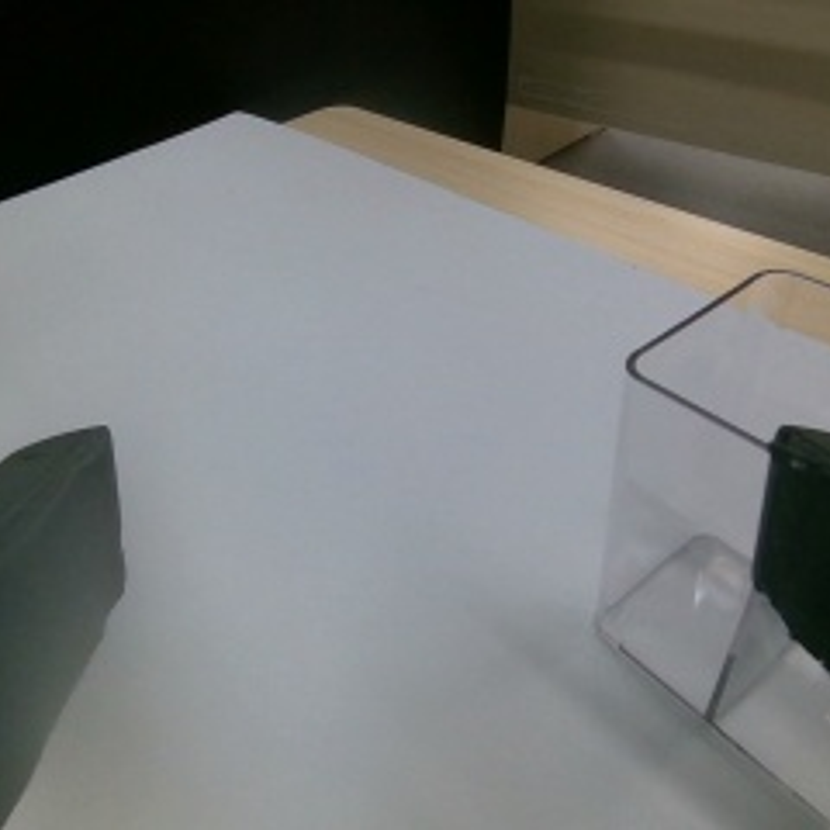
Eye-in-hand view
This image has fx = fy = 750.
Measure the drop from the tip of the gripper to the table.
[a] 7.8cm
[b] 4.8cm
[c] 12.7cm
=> c
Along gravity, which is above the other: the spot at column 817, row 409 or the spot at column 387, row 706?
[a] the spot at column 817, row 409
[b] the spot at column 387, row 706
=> a
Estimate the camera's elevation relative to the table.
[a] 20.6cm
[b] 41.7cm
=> a
